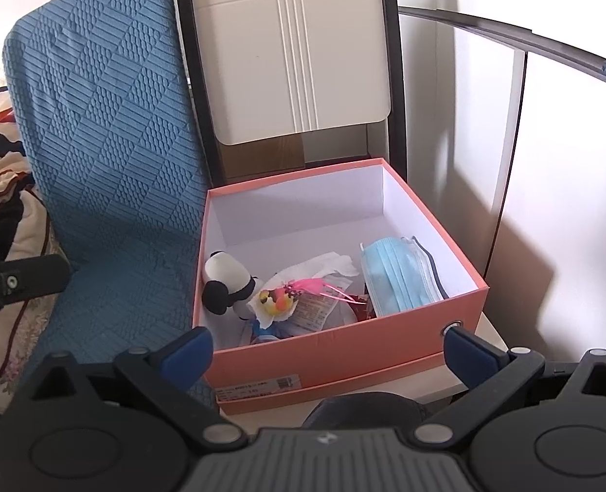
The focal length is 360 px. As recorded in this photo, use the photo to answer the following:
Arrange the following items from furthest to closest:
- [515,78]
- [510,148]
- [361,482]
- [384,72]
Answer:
[384,72], [510,148], [515,78], [361,482]

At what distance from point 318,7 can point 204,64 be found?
0.648 ft

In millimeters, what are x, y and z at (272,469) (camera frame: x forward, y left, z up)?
(46, 5, -33)

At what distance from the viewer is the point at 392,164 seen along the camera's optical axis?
2.036ft

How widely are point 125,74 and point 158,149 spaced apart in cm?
14.4

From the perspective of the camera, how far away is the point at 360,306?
0.45 m

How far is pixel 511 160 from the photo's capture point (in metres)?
0.44

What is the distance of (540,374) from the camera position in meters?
0.07

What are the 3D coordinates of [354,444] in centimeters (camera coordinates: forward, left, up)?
(5.1, -0.8, -3.2)

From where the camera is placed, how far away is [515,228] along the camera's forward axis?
46.2 centimetres

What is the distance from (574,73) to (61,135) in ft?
2.52

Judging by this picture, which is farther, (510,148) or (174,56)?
(174,56)

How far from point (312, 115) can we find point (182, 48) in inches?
9.48

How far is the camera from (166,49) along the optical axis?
46.7 cm

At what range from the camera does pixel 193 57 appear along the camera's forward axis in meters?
0.48

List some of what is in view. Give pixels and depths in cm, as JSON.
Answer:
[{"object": "white tissue", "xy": [328, 263], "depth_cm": 49.2}, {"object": "beige folded chair", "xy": [294, 50], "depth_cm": 50.2}, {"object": "black-and-white panda plush", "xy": [225, 283], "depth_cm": 41.6}, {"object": "blue face mask", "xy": [396, 278], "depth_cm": 46.3}, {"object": "printed packet", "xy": [316, 315], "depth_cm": 41.5}, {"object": "blue quilted floor-chair cushion", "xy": [98, 137], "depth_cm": 53.7}]

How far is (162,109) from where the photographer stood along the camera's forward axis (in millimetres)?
520

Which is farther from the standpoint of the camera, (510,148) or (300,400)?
(510,148)
